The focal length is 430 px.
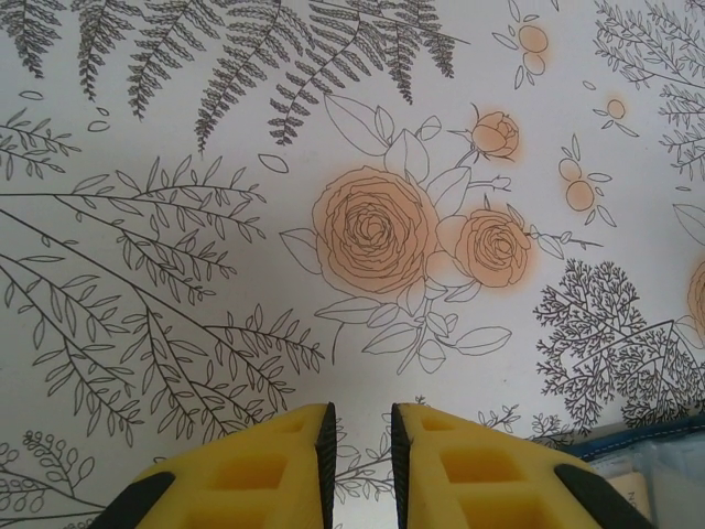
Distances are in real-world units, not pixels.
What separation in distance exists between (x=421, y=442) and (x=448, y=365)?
0.208 ft

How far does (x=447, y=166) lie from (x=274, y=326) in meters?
0.076

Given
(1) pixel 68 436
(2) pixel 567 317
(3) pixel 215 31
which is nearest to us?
(1) pixel 68 436

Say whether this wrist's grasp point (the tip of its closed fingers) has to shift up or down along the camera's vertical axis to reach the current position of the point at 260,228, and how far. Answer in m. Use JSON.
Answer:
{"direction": "up", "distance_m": 0.045}

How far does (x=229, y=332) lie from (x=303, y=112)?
0.224ft

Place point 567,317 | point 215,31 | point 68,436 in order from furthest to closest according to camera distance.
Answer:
point 567,317
point 215,31
point 68,436

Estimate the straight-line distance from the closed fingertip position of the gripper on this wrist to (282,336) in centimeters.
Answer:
3.7

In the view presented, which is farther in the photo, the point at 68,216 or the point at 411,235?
the point at 411,235

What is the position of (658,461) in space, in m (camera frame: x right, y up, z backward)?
(0.101, -0.065, -0.142)

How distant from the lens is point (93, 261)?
108 millimetres

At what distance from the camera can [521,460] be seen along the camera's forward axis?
0.214ft

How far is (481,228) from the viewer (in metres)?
0.142

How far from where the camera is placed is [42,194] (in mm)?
107

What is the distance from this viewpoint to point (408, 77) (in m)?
0.142

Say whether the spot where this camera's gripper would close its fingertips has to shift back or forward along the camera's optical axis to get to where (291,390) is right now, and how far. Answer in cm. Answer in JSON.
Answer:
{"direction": "forward", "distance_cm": 2.4}

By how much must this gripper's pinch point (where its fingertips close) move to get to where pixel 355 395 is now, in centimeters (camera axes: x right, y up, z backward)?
(-0.2, -0.3, -2.9)

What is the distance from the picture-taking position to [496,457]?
6.9 cm

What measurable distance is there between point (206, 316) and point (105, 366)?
0.027 metres

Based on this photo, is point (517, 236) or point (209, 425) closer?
point (209, 425)

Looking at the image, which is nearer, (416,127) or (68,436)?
(68,436)

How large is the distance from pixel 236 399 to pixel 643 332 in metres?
0.144

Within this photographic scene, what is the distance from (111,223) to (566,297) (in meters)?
0.143

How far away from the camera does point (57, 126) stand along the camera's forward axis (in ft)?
0.362

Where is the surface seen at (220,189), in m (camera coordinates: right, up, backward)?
(-0.038, 0.021, -0.120)

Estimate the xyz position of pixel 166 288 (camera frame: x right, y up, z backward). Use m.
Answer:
(-0.050, -0.006, -0.112)

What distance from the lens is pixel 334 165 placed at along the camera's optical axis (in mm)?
130

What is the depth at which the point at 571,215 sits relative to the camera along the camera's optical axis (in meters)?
0.153
